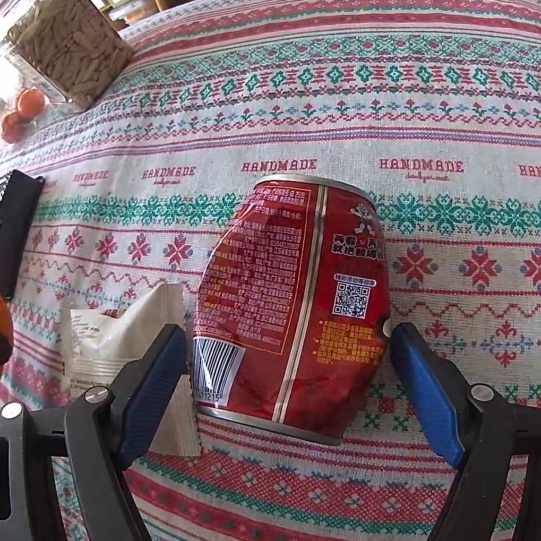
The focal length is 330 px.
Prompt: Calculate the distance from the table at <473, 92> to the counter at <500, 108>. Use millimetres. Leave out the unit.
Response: 18

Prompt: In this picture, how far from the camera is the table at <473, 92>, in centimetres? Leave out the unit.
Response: 14.7

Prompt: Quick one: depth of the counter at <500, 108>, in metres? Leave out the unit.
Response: 0.139

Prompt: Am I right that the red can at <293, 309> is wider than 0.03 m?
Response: yes

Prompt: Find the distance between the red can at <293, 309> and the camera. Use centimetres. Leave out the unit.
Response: 10.0

